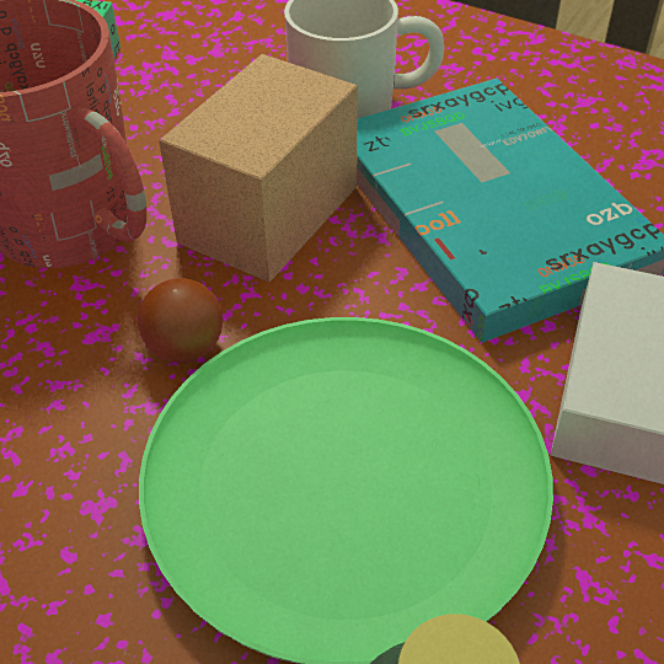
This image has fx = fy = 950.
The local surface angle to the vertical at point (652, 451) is 0 deg.
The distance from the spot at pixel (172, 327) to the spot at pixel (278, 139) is 0.12 m.
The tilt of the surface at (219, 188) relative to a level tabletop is 90 deg.
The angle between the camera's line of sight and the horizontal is 48 deg.
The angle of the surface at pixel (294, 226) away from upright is 0 deg.
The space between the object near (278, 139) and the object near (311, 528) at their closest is 0.05 m.
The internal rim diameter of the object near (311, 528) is 0.18 m.
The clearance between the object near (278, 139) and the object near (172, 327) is 0.04 m.
